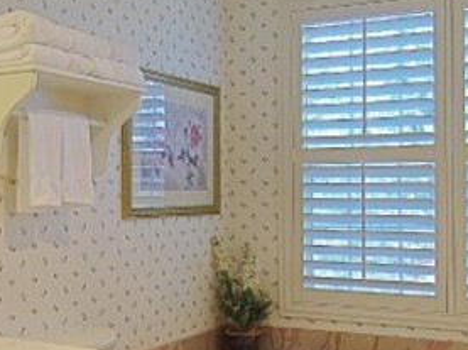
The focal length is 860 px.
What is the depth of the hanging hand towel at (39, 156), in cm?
275.0
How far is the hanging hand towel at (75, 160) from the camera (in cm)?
289.6
